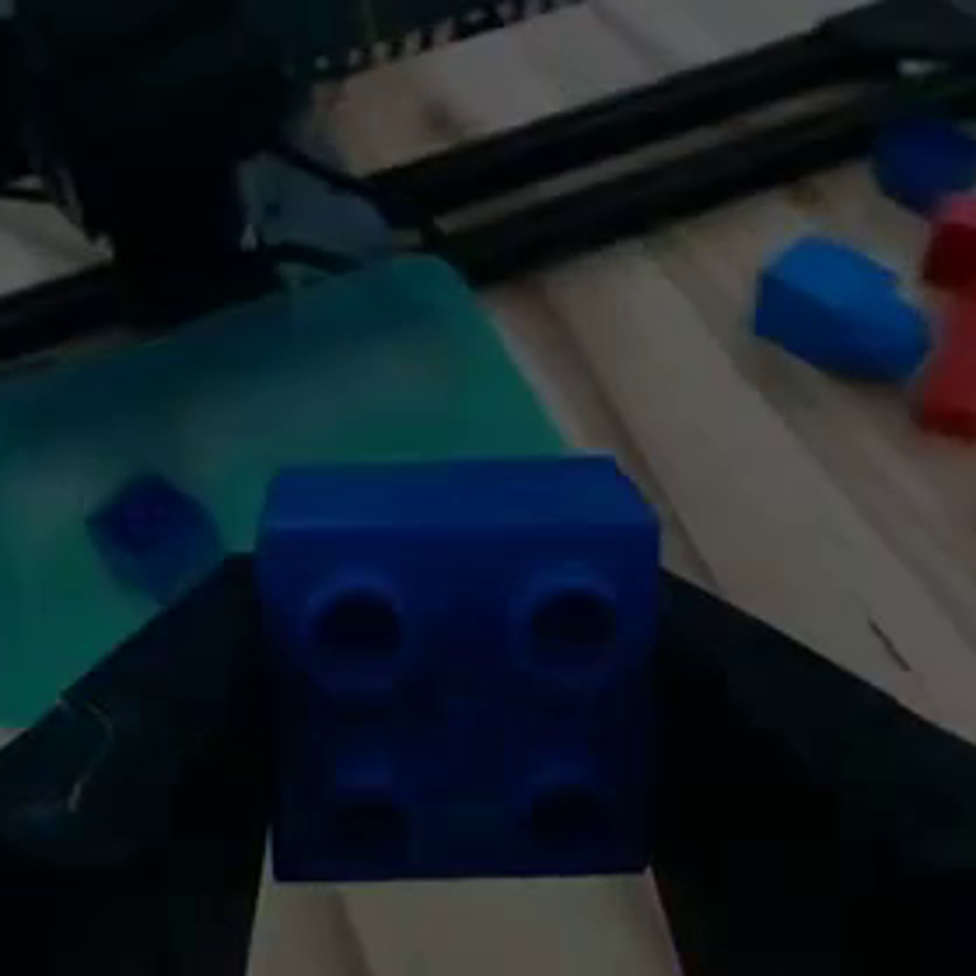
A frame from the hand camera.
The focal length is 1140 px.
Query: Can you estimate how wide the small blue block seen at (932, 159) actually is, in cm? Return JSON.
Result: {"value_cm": 4.4}
